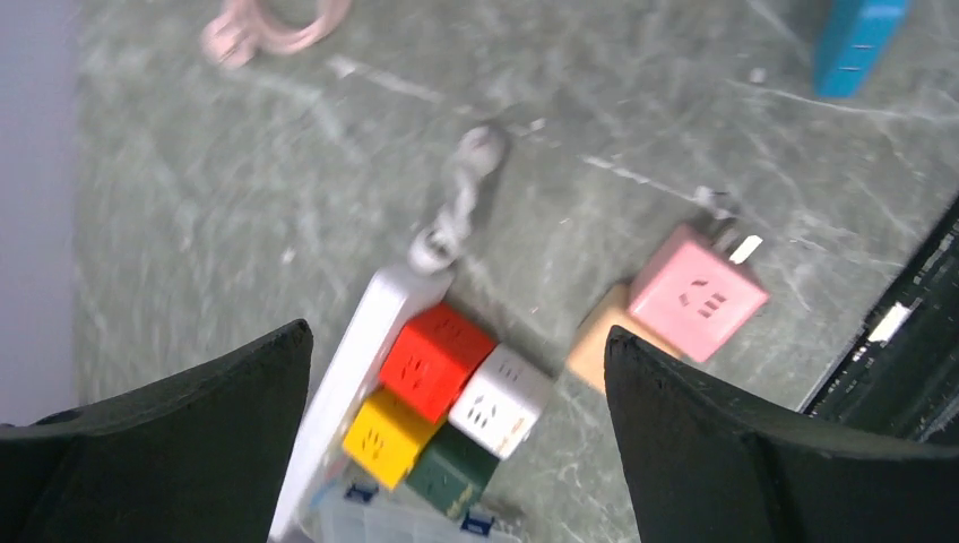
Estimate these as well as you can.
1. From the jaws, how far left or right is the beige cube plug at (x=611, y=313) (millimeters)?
right by 92 mm
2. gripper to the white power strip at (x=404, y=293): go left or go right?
left
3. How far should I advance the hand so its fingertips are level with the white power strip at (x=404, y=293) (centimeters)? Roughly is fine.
12 cm
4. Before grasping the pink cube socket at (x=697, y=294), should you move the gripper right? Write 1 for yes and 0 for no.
1
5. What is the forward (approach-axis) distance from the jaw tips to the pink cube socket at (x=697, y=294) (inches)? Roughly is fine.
4 in
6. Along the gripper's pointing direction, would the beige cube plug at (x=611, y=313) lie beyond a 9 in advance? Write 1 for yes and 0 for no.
0
